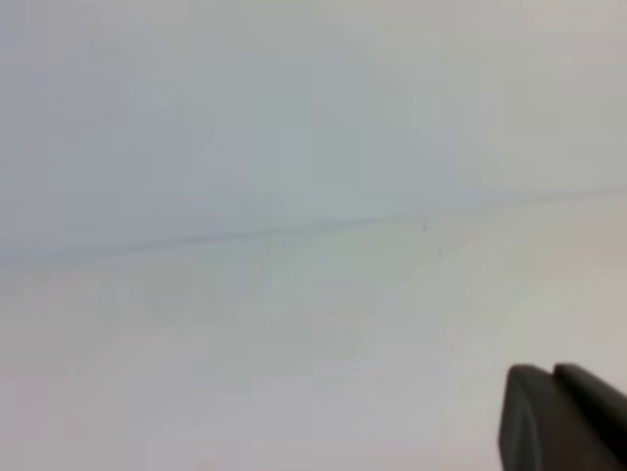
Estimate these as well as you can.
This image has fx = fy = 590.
The distance between the lens and point <184, 414> is 38.6 centimetres.
Between point <533, 125> and point <231, 68>, the distance is 31.1 centimetres.
In the comparison between point <27, 329> and point <533, 125>, the closer to the camera is point <27, 329>.
The straight-line distance between point <382, 138> and point <184, 414> is 34.6 centimetres.
Seen from the camera, point <231, 68> lies at a depth of 55.0 centimetres.
Between point <547, 272> and point <327, 362>, the one that comes first in depth is point <327, 362>.
